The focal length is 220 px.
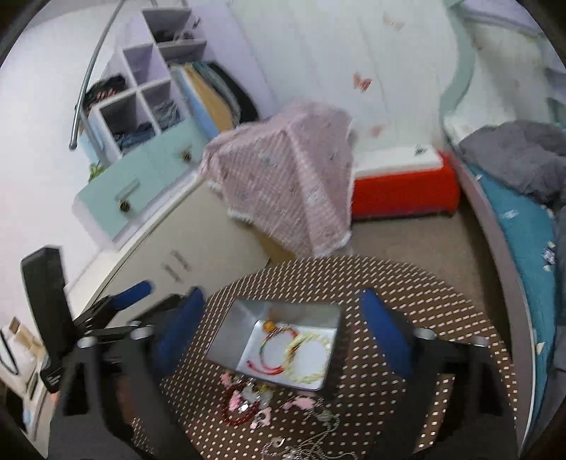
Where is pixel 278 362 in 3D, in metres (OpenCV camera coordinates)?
(-0.005, 0.170, 0.247)

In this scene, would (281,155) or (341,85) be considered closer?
(281,155)

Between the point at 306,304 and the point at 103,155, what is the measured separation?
967 mm

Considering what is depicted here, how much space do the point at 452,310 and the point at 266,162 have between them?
85.5 centimetres

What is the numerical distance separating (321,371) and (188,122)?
119.8 cm

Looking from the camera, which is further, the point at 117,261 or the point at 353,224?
the point at 353,224

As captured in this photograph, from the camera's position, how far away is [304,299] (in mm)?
317

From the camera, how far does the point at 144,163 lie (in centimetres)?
79.2

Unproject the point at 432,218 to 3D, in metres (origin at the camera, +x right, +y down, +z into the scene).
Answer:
(0.989, -0.083, 1.188)

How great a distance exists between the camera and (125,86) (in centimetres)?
67.7

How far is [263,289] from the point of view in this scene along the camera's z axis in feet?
1.197

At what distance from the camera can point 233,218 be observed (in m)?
1.144

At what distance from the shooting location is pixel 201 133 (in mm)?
1062

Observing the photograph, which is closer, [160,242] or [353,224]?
[160,242]

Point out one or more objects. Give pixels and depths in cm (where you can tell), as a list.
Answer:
- red stool [403,191]: 114.0 cm
- tin [226,336]: 25.1 cm
- cloth-draped cupboard [283,184]: 93.3 cm
- red cord bracelet [271,354]

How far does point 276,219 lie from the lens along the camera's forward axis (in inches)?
42.22

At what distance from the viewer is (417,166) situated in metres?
1.050

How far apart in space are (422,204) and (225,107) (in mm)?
1317
